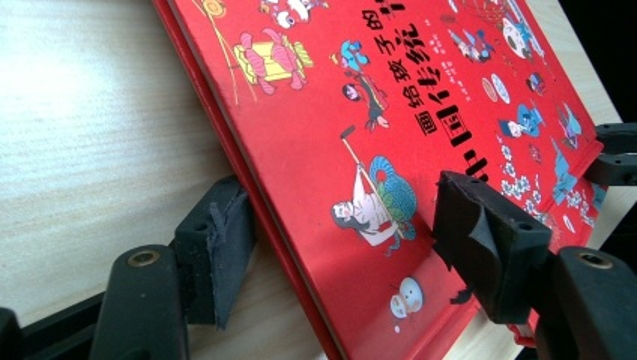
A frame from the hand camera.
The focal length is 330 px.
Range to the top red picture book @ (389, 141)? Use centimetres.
Depth: 11.1 centimetres.
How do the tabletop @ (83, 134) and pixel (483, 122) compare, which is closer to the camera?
The tabletop @ (83, 134) is closer.
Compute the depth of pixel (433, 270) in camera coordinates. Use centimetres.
Maybe 10.0 centimetres.
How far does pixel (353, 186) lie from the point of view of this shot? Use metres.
Approximately 0.094 metres.
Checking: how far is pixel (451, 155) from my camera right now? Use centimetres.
13.8 centimetres from the camera.
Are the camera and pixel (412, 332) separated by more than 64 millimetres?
Yes
